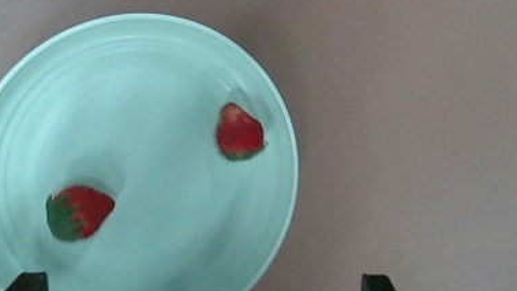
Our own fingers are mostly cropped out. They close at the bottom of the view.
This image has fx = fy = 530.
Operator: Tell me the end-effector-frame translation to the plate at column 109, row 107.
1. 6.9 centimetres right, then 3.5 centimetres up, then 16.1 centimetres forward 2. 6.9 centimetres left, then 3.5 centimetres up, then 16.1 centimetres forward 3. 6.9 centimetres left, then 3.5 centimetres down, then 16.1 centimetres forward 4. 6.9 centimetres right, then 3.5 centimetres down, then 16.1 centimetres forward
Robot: 2.
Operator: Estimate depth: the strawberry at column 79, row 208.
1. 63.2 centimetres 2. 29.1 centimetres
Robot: 2.
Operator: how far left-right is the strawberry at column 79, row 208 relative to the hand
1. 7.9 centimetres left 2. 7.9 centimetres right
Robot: 1.
